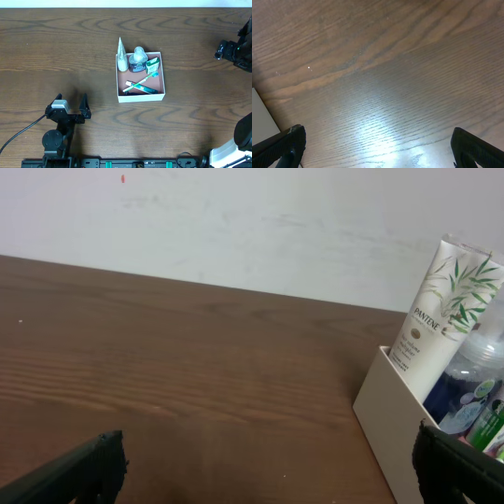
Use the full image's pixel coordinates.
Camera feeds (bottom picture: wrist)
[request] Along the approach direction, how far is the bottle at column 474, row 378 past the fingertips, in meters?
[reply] 0.18 m
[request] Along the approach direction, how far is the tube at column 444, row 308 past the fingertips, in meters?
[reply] 0.17 m
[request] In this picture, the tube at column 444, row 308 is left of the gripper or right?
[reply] right
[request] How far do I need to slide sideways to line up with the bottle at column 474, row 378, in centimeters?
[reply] 21 cm to the right
